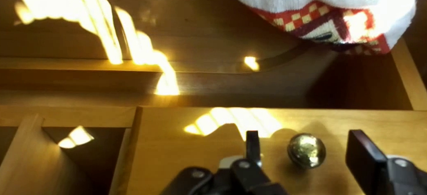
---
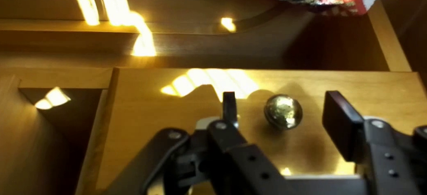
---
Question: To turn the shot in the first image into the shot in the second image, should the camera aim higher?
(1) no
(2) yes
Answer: 1

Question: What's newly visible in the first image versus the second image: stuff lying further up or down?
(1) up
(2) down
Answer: 1

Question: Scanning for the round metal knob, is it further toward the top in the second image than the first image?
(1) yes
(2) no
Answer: 1

